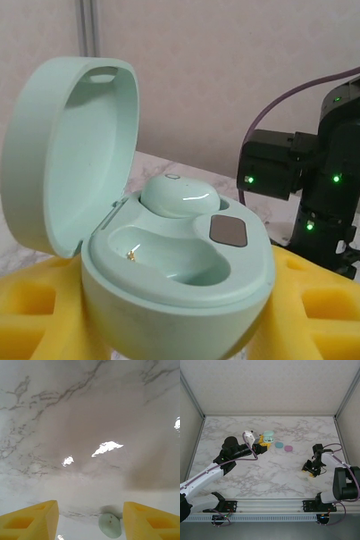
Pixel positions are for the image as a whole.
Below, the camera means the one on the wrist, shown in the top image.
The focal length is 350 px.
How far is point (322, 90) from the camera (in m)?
0.642
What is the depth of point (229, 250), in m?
0.071
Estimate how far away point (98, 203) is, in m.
0.094
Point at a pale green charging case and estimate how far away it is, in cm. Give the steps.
Position in the image: (177, 305)
Edge pixels: (21, 91), (238, 349)
Size in the image = √((238 - 21)² + (349 - 91)²) = 337 px
Real size ≈ 5.8 cm
Depth = focal length · real size / size in the image = 350 · 5.8 / 337 = 6.0 cm
